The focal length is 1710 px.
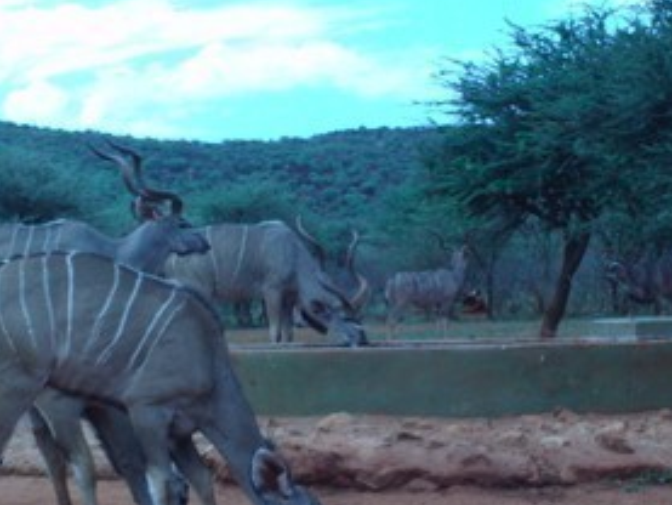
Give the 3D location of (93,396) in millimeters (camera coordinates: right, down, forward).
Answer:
(-1227, 733, 8764)

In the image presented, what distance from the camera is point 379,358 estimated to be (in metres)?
14.0

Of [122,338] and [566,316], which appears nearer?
[122,338]

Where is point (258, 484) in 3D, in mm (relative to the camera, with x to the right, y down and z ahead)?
(-391, 1165, 8619)

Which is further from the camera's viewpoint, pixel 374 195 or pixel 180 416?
pixel 374 195

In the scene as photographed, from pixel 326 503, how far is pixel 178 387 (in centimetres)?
361

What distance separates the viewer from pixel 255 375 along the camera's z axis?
14318 mm

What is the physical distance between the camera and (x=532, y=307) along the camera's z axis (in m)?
40.9

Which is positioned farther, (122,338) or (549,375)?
(549,375)

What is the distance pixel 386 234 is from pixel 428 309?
10.9 m

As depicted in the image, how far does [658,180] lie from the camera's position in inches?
800

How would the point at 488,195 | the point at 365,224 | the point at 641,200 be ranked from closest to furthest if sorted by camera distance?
1. the point at 641,200
2. the point at 488,195
3. the point at 365,224

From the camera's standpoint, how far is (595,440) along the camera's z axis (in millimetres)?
12797

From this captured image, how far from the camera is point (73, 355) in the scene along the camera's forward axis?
859 cm

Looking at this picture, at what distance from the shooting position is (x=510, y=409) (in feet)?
45.6

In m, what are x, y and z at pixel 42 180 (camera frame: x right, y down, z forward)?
(-5.98, -1.45, 35.67)

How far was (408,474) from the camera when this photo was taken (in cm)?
1235

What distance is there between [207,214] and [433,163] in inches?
573

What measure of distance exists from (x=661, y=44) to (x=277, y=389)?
8819 millimetres

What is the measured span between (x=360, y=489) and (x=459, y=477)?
0.74 m

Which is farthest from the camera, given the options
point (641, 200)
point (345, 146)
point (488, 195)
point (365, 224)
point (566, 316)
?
point (345, 146)

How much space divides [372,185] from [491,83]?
32493 mm

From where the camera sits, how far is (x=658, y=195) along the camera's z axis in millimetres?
20715
